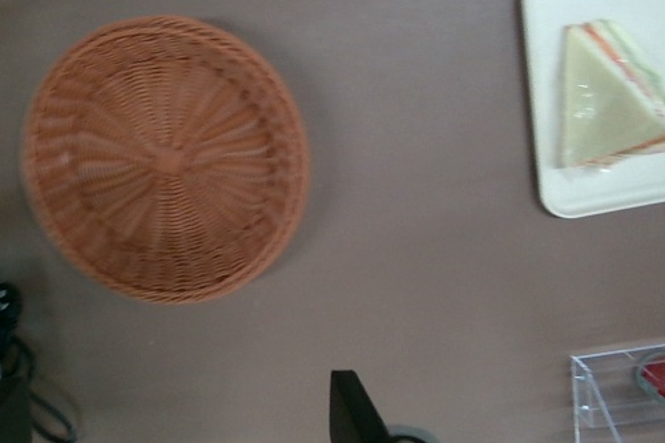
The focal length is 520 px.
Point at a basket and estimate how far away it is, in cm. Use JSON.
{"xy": [165, 149], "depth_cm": 55.9}
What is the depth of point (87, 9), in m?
0.538
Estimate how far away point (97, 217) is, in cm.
58.1
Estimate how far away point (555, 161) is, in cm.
54.4
